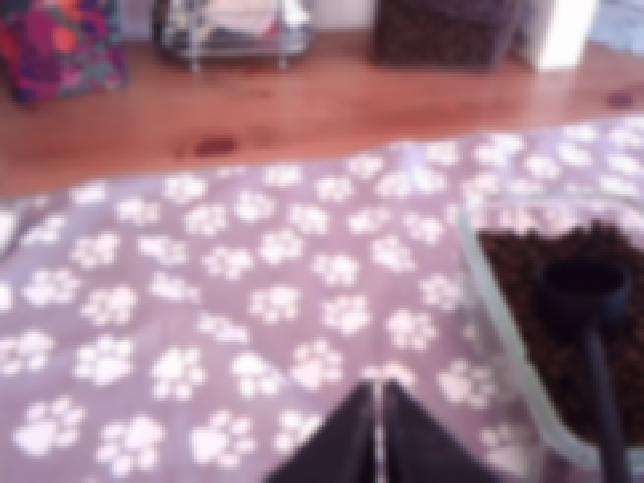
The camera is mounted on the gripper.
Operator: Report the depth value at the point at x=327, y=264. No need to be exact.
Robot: 42 cm
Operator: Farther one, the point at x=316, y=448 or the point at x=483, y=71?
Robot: the point at x=483, y=71
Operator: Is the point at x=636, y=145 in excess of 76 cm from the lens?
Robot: no
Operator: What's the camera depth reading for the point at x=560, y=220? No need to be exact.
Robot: 40 cm
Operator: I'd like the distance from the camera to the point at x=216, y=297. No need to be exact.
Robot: 39 cm
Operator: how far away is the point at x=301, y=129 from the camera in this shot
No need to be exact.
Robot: 56 cm
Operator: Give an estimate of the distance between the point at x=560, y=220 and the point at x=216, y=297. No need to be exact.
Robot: 22 cm
